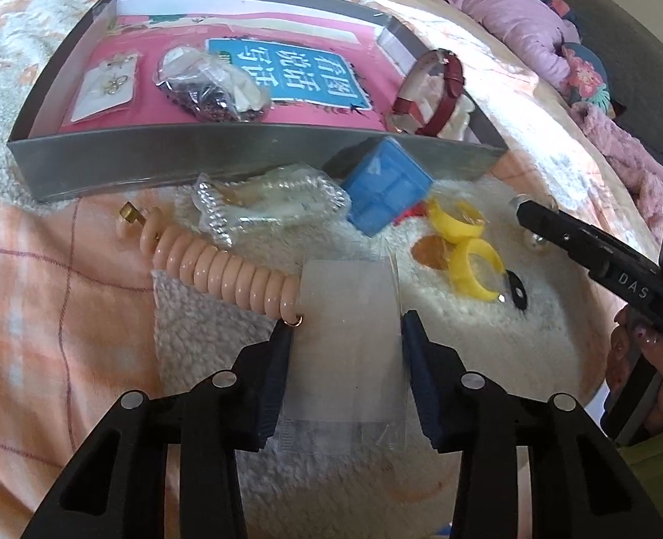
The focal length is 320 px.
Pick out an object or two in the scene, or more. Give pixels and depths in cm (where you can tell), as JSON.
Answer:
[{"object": "red watch strap", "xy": [443, 92], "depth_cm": 16.8}, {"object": "blue box", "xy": [386, 192], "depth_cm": 14.1}, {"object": "peach coil bracelet", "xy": [224, 272]}, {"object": "earring card", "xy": [106, 87], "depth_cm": 12.7}, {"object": "grey tray", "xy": [224, 156], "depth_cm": 12.7}, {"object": "frosted packet", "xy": [350, 339], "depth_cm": 11.1}]

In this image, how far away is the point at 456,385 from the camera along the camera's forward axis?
0.08 meters

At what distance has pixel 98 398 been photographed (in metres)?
0.08

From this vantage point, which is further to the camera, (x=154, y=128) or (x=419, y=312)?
(x=419, y=312)

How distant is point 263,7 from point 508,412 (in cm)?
35.3

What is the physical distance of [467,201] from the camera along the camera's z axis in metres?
0.21

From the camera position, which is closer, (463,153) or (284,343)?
(284,343)

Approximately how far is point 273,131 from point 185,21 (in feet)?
0.68

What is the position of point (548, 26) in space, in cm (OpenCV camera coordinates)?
(72.8, -80.7, 63.5)

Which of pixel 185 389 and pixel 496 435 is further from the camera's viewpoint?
pixel 185 389

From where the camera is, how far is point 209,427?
0.06 meters

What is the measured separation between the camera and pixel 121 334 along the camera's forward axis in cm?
9.8

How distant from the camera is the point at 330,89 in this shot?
208 millimetres

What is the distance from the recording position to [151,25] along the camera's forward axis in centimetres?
18.0

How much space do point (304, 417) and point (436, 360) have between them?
0.162ft

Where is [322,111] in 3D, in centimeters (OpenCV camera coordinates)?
(-0.7, -10.5, 19.2)

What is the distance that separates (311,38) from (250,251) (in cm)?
23.7

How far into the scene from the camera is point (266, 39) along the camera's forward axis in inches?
8.38
